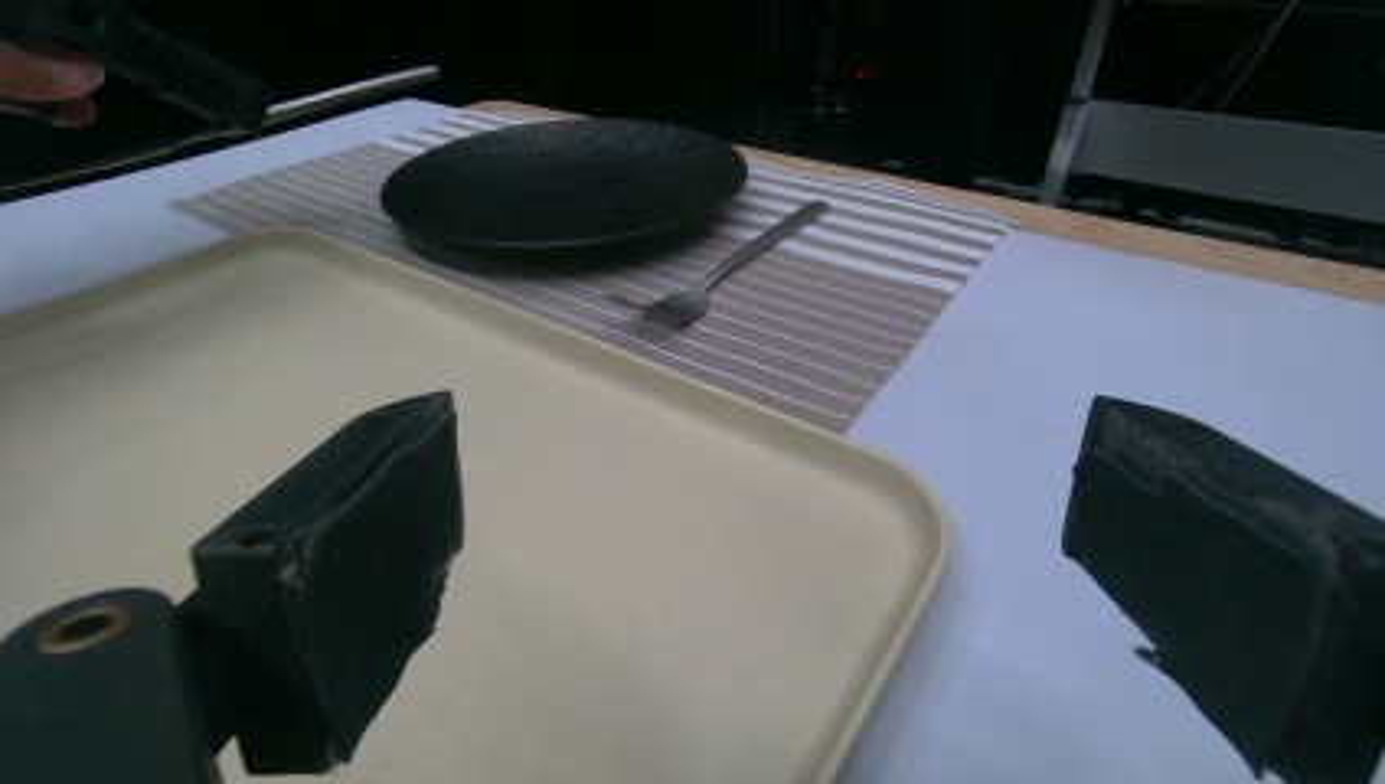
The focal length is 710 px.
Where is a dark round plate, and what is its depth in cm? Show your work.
Position in the image: (563, 184)
Endpoints: (380, 198), (745, 170)
Span in pixels = sqrt((745 - 380)^2 + (198 - 170)^2) = 366 px
True span: about 20.4 cm
Distance = focal length * true span / span in pixels = 710 * 20.4 / 366 = 39.6 cm
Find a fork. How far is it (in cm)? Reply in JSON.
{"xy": [684, 305], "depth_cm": 32.6}
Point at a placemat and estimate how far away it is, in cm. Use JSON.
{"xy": [824, 311], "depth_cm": 32.1}
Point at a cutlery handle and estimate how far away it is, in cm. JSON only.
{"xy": [814, 207], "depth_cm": 40.5}
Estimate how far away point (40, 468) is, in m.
0.242
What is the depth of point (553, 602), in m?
0.194
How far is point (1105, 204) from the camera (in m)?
1.655
